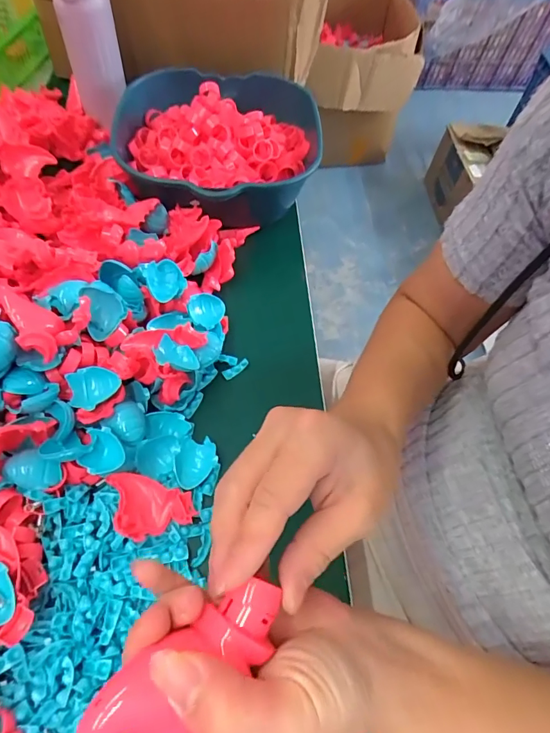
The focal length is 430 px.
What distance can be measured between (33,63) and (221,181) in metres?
0.516

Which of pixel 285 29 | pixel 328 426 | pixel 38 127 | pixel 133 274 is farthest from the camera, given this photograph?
pixel 285 29

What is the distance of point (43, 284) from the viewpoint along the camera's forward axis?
1.363 feet

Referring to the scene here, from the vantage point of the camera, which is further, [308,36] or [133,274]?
[308,36]

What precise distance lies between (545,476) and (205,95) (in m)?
0.549

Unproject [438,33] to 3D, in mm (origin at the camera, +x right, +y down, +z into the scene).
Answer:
(839, -1717, 2258)

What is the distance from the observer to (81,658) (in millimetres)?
305

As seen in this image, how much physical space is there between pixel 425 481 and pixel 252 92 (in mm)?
559

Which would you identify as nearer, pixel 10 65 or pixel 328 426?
pixel 328 426

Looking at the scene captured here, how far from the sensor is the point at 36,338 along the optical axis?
0.341 metres

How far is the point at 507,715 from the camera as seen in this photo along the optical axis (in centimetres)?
22.2

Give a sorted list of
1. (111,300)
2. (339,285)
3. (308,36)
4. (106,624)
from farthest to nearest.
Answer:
1. (339,285)
2. (308,36)
3. (111,300)
4. (106,624)

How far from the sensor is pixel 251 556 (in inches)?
7.13

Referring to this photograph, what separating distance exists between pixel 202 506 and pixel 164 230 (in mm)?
311

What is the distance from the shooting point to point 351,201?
5.766 ft

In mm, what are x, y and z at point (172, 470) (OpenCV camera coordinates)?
(-95, 96, 388)

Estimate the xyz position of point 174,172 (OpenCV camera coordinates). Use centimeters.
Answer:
(-12.5, -23.8, 52.1)

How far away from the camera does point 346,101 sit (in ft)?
4.911

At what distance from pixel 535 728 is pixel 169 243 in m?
0.498

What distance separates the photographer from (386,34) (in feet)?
6.294

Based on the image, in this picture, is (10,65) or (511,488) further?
(10,65)

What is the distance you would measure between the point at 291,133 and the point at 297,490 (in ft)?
1.766

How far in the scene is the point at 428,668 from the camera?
8.54 inches
